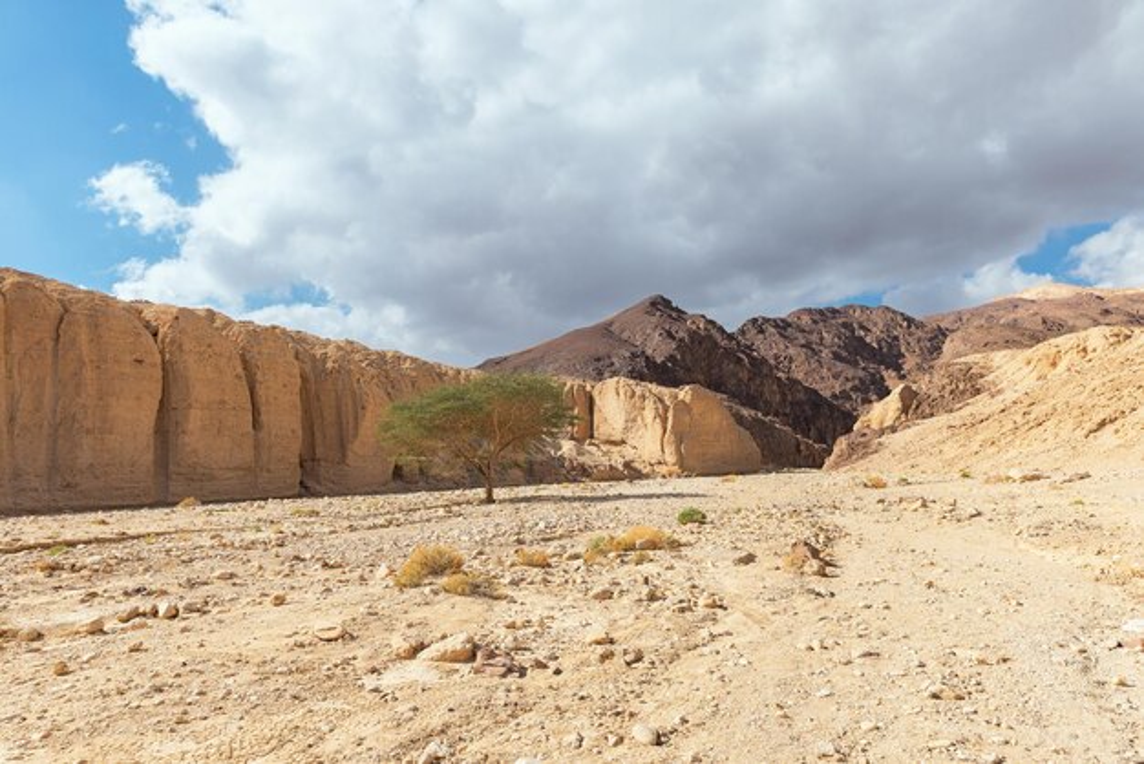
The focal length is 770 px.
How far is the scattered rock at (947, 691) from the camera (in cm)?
590.6
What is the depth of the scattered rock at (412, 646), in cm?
731.6
